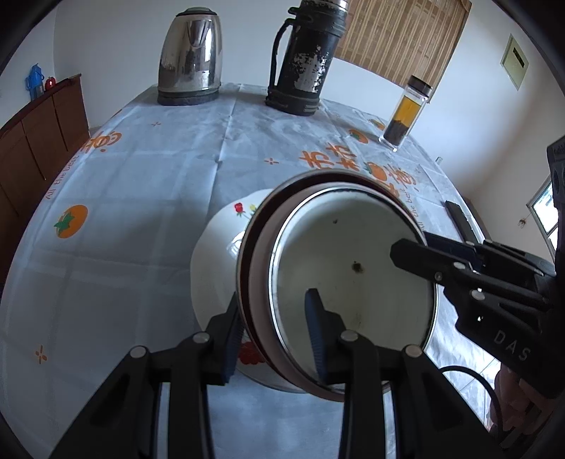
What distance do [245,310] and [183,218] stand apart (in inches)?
6.68

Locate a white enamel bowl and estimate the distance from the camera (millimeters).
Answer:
[353, 267], 142 millimeters

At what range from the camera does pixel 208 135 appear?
324mm

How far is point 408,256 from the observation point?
4.44 inches

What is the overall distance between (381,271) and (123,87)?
89.03 inches

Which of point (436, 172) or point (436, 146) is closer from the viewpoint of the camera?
point (436, 172)

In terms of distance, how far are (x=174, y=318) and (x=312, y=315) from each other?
0.125m

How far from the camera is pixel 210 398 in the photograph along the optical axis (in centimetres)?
13.0

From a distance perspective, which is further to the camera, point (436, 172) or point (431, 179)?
point (436, 172)

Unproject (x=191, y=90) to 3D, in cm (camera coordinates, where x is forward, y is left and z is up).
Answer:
(37.2, 19.1, 33.9)

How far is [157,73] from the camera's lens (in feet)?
3.859

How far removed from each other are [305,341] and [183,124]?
40.2cm

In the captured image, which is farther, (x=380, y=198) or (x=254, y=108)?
(x=254, y=108)

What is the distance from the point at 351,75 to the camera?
132.4 centimetres

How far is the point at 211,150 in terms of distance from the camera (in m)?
0.299

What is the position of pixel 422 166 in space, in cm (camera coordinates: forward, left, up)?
(49.1, -42.3, 21.6)

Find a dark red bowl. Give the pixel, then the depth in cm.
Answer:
[245, 268], 9.1 cm

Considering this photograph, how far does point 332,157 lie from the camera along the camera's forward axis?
358 millimetres

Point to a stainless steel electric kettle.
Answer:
[191, 56]

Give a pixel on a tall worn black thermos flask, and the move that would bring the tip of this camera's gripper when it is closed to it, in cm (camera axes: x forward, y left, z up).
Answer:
[303, 60], offset (20.9, -5.8, 42.2)

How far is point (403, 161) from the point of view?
46.3 cm
